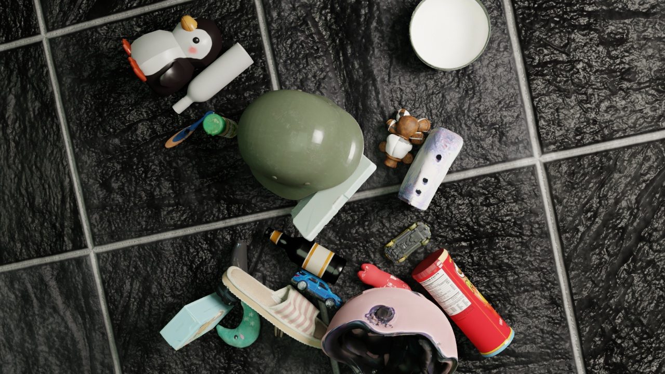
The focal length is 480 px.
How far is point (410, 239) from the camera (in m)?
0.977
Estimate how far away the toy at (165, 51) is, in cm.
99.9
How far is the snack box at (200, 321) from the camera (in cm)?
97.9
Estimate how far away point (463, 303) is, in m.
0.913
